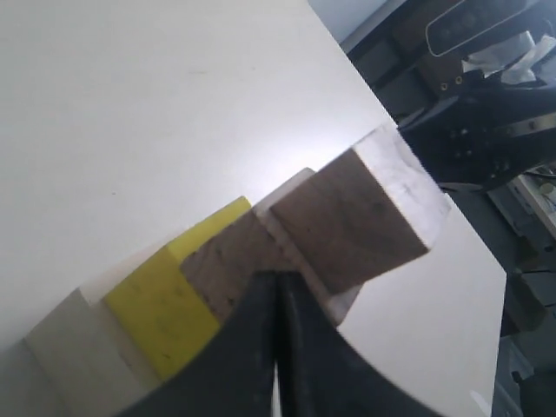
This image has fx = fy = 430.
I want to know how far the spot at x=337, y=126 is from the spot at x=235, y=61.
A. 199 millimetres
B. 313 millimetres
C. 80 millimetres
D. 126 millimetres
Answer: A. 199 millimetres
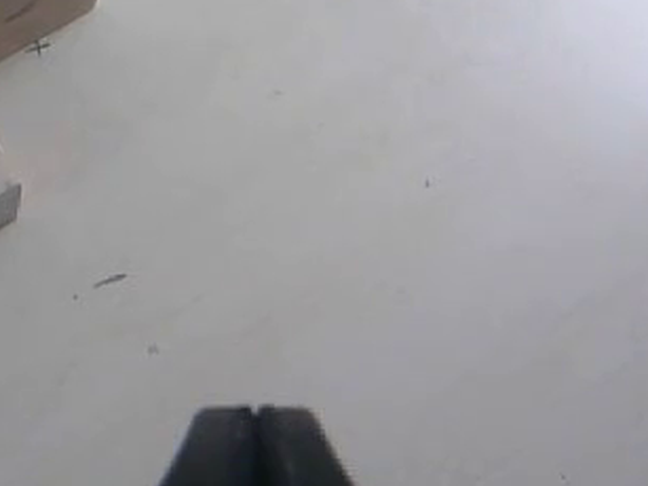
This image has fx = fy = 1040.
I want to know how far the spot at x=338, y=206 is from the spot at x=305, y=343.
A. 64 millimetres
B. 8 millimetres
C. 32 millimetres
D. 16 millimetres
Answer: A. 64 millimetres
